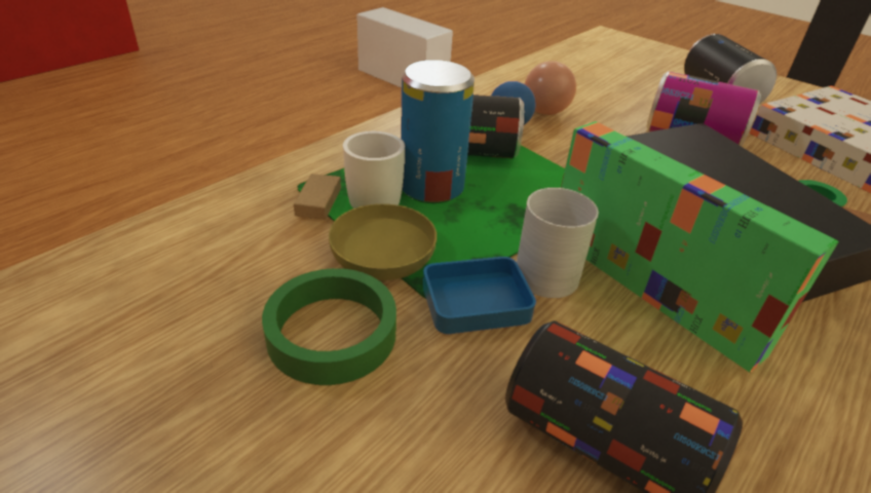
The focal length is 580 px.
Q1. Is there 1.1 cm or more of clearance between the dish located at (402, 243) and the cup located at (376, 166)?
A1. no

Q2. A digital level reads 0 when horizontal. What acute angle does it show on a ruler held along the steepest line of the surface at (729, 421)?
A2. 6°

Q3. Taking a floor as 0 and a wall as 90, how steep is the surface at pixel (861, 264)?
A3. 90°

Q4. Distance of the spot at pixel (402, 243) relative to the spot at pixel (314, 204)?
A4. 9.2 cm

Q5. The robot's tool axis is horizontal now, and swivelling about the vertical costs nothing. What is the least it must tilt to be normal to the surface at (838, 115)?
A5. 90°

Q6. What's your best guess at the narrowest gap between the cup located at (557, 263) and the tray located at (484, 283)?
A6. 0.3 cm

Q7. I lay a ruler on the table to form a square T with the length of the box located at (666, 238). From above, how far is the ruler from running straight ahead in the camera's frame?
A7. 53°

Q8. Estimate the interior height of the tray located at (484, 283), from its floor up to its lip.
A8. 1.5 cm

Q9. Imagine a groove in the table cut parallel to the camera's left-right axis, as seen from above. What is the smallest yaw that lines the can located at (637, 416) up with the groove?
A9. 35°

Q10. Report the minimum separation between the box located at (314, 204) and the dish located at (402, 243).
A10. 2.4 cm

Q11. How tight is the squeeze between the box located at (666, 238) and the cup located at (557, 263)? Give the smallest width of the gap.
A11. 1.8 cm

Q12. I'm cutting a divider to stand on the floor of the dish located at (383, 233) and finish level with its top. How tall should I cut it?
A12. 1.4 cm

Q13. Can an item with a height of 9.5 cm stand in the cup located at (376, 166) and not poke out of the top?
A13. no

